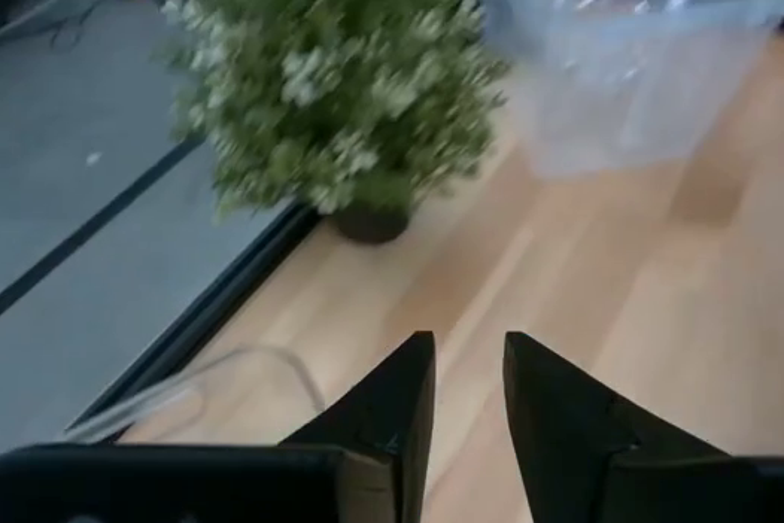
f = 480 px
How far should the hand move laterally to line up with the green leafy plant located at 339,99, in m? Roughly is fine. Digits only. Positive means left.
+0.05

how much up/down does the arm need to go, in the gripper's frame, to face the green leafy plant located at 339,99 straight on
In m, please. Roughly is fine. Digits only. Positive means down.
-0.06

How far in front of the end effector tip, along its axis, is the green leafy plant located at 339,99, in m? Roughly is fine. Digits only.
0.15

